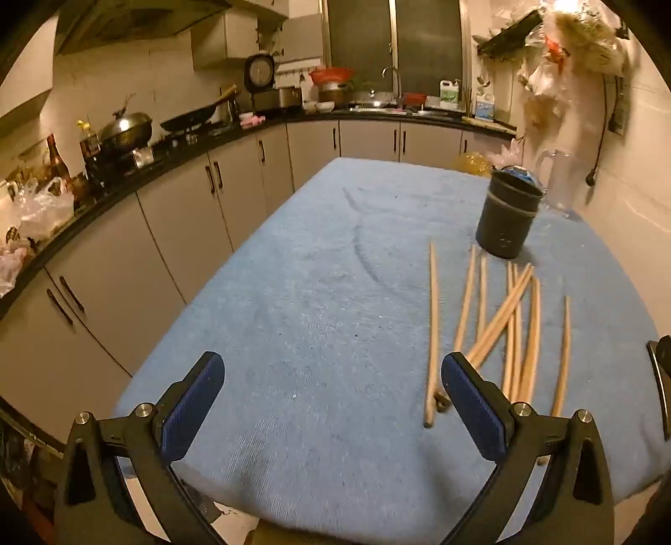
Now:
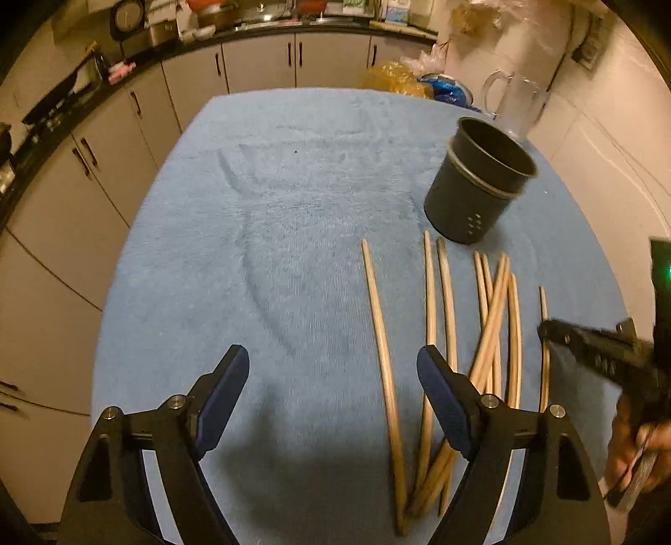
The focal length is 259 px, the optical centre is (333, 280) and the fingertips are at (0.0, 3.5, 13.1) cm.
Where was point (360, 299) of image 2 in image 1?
[424, 267]
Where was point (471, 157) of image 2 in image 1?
[501, 192]
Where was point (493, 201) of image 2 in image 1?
[517, 218]
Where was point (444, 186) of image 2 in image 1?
[485, 215]
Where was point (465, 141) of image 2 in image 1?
[497, 183]
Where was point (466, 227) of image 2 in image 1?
[499, 241]
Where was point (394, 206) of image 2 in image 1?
[456, 232]
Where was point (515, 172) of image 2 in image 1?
[531, 196]
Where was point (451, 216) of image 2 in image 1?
[490, 235]
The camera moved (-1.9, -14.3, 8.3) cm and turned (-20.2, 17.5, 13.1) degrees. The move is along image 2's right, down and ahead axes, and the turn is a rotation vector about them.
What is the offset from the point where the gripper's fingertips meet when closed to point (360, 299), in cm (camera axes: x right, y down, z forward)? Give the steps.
Same point in image 1: (424, 267)
Lens distortion: small
With the camera's turn undone = (424, 267) rotated by (20.2, -17.5, -13.1) degrees = (329, 161)
Disparity in y = 161 - 299 = -138 px
Pixels from centre = 161 - 280 = -119 px
Depth = (focal length · move down - pixels from centre · move ahead) / disparity = (259 · (-14.3) - (-119) · 8.3) / (-138) = (-3703.7 - (-987.7)) / (-138) = -2716 / (-138) = 19.7 cm
Right of the camera = (x - centre x) · depth / focal length = (360 - 333) · 19.7 / 259 = 2.1 cm
Down from the camera = (y - centre y) · depth / focal length = (299 - 280) · 19.7 / 259 = 1.4 cm
Offset = (right, down, depth) - fingertips = (2.1, 1.4, 19.7) - (0.0, 3.5, 13.1) = (2.1, -2.1, 6.6) cm
Would the fingertips close on that exact spot? no
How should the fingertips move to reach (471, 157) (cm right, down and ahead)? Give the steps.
Same point in image 1: (501, 192)
Lens distortion: too large to triangulate
Estimated depth ≈ 15.1 cm
Right of the camera ≈ 9.9 cm
Down from the camera ≈ -8.8 cm
Offset = (right, down, depth) - fingertips = (9.9, -8.8, 15.1) - (0.0, 3.5, 13.1) = (9.9, -12.3, 2.0) cm
Would the fingertips close on that exact spot? no
